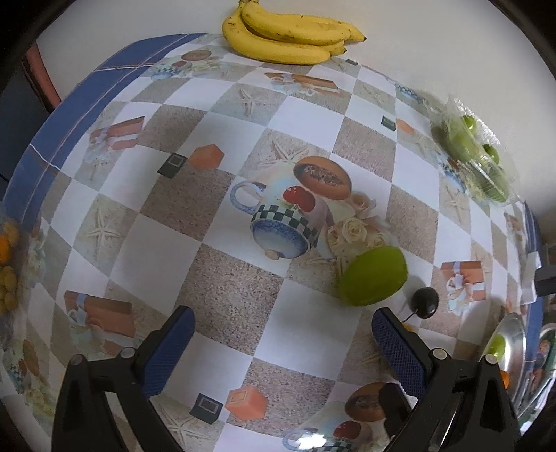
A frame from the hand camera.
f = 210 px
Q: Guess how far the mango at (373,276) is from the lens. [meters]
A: 0.127 meters
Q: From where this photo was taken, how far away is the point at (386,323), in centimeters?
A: 9.3 centimeters
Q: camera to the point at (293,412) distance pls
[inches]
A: 4.9 inches
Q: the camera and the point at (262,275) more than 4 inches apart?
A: yes
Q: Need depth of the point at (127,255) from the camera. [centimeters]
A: 13.9 centimeters
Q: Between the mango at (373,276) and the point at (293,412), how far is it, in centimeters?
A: 11.7 centimeters
